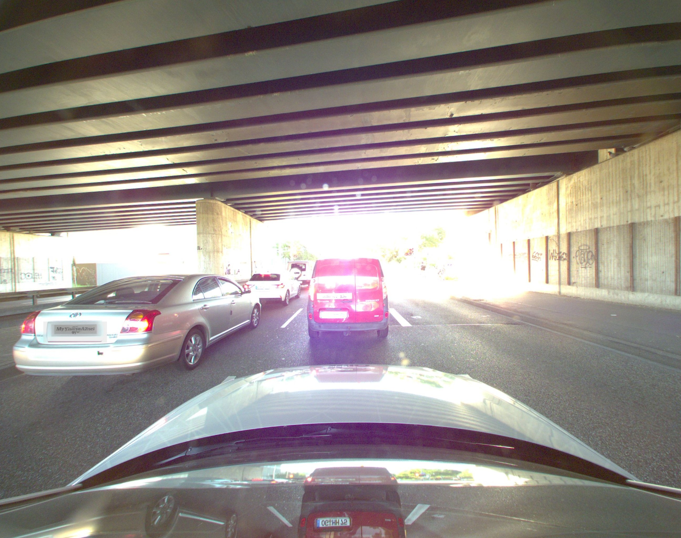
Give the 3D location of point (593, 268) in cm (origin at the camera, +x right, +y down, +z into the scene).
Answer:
(860, 2, 883)

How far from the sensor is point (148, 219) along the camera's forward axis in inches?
727

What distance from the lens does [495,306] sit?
8.51 m

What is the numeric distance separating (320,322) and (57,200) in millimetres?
19223

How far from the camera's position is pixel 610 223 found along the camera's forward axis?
820 cm

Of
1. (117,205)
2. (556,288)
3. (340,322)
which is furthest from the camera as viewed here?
(117,205)

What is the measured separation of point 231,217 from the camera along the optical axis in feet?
45.9

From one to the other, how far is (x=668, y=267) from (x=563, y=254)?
3355mm

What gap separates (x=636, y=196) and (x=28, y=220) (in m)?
31.8

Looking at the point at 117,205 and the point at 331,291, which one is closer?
the point at 331,291

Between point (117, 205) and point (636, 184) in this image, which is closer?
point (636, 184)

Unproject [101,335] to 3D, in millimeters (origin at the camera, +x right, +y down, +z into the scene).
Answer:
(-2933, 807, 3063)

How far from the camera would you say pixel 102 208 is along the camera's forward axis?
50.6 ft

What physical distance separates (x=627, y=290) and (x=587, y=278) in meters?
1.34

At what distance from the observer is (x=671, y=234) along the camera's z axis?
6664 millimetres

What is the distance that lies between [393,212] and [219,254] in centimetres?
1195

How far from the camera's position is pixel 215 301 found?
4.56m

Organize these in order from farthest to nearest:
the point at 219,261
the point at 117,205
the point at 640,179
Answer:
the point at 117,205
the point at 219,261
the point at 640,179

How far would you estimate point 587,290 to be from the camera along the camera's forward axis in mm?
9087

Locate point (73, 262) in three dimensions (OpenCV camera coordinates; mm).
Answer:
(-26248, -506, 24581)

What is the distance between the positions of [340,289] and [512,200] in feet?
40.4

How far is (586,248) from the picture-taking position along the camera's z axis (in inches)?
357

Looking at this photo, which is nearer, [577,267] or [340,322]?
[340,322]
